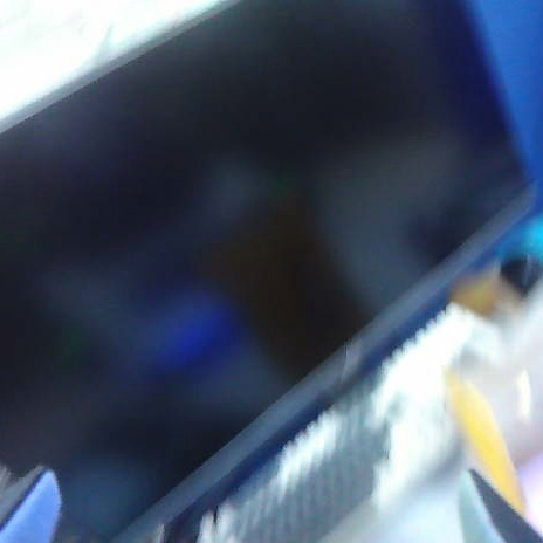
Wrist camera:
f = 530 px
Q: For alignment with the bag at column 483, row 439, would you move the gripper left or right?
A: right
Q: How far in the gripper's pointing direction does the bag at column 483, row 439 lie beyond the fingertips? Answer in centimetres. Just the number.
A: 16.0
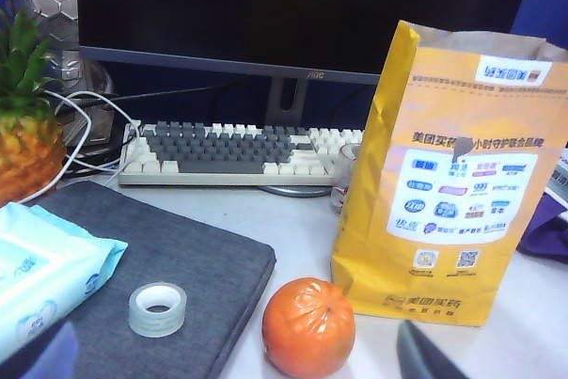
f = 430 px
Q: For alignment with the yellow paper bag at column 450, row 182, would you move the gripper left or right?
A: right
Q: How far in the gripper's pointing direction does the yellow paper bag lie beyond the fingertips? Answer in centimetres. Just the number.
A: 22.8
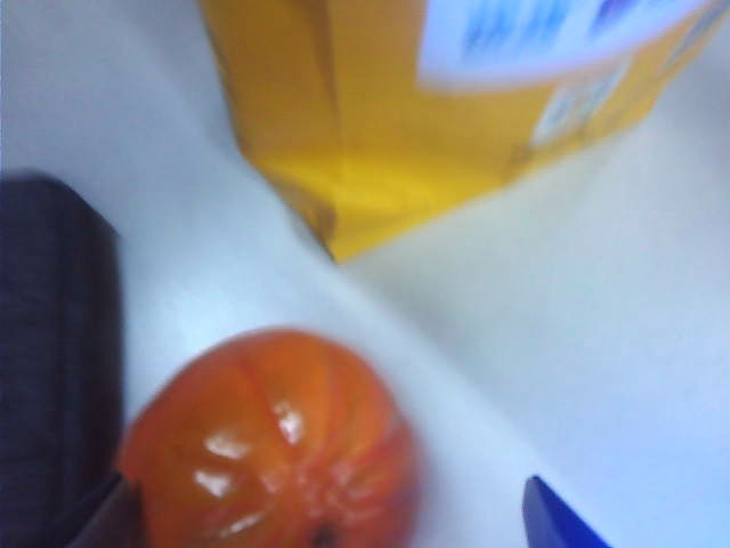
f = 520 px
Q: For alignment with the orange at column 268, row 445, would you move the gripper left or right?
A: left
Q: How far in the gripper's pointing direction does the orange at column 268, row 445 lie beyond the fingertips? Answer in centimetres. Just the number.
A: 1.4
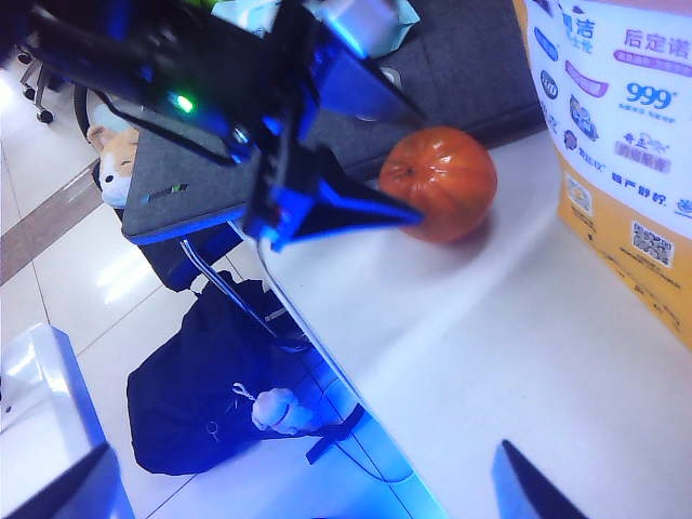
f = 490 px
Q: For alignment with the bag at column 628, row 130, would you move the gripper left or right?
A: right
Q: How far in the gripper's pointing direction does the bag at column 628, row 130 lie beyond the fingertips? Answer in centimetres. Just the number.
A: 11.2
